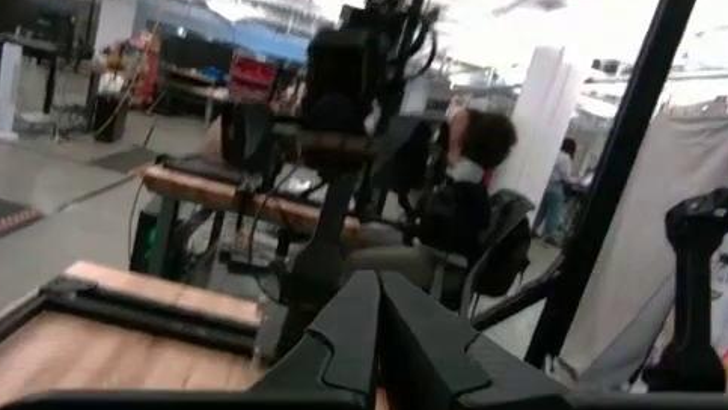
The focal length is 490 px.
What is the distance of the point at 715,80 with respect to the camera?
3919 mm

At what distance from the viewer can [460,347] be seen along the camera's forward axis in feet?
0.231

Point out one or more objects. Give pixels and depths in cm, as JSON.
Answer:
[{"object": "table", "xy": [269, 207], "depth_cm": 169.5}]

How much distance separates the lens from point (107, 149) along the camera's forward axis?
5.109 m

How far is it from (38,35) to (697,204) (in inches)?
233.38

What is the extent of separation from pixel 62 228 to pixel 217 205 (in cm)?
197.4

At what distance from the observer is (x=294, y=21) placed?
5.188 meters

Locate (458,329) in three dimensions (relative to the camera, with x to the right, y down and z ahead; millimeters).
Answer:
(15, 19, 77)

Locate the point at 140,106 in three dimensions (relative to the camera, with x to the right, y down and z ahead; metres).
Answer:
(-2.470, -1.091, 5.281)

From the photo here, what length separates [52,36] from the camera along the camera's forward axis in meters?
4.911

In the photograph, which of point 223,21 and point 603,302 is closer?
point 603,302

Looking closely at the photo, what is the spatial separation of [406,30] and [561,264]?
424mm

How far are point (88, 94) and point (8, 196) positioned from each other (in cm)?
237.6

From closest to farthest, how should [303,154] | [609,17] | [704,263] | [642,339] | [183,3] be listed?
[303,154]
[704,263]
[642,339]
[609,17]
[183,3]

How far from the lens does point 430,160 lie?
1.416ft

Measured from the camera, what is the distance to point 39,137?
15.820 ft

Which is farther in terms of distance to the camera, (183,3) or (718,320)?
(183,3)

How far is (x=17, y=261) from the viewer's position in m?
2.468
